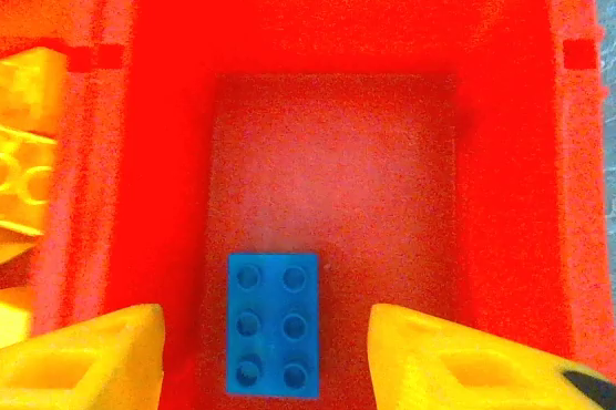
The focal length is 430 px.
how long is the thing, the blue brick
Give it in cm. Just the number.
4.7
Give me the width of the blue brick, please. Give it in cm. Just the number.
3.1
